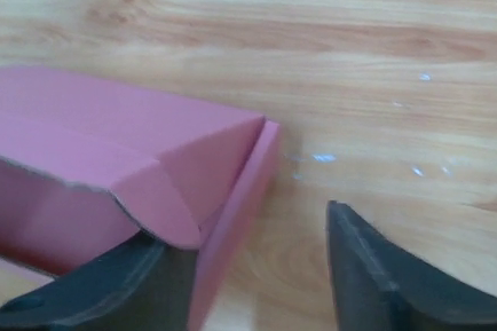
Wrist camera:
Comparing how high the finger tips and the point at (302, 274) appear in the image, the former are higher.
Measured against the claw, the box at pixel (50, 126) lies left.
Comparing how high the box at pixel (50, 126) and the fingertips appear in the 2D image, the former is higher.
